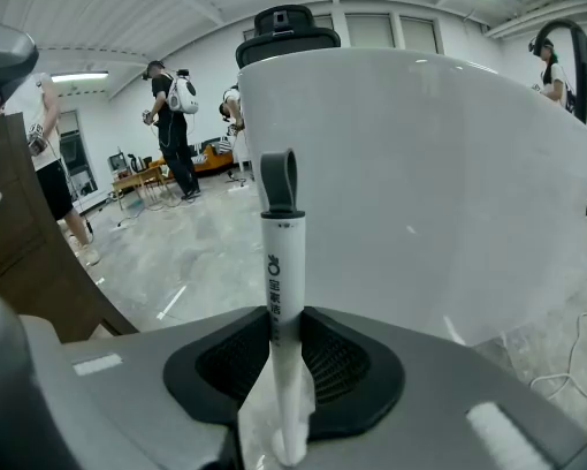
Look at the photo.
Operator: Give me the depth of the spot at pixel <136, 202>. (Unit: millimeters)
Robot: 2100 mm
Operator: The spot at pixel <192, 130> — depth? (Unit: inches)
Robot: 108.2 in
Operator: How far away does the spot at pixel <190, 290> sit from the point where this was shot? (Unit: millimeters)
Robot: 637 mm
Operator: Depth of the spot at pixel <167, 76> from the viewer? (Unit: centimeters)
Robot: 107.8 cm
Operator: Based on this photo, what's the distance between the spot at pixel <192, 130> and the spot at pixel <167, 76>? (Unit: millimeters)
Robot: 1875 mm
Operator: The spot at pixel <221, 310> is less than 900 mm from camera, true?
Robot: yep
